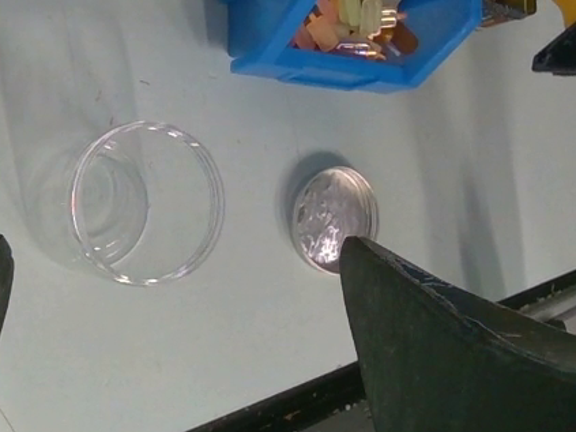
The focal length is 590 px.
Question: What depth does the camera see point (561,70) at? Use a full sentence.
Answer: In this image, the depth of point (561,70) is roughly 470 mm.

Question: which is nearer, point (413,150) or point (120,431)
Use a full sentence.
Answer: The nearer to the camera, of point (413,150) and point (120,431), is point (120,431).

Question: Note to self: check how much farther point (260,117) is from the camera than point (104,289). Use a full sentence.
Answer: The depth of point (260,117) exceeds that of point (104,289) by 79 mm.

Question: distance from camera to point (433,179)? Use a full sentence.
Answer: The estimated depth of point (433,179) from the camera is 571 mm.

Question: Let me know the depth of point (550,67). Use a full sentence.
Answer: From where the picture was taken, point (550,67) is about 474 mm away.

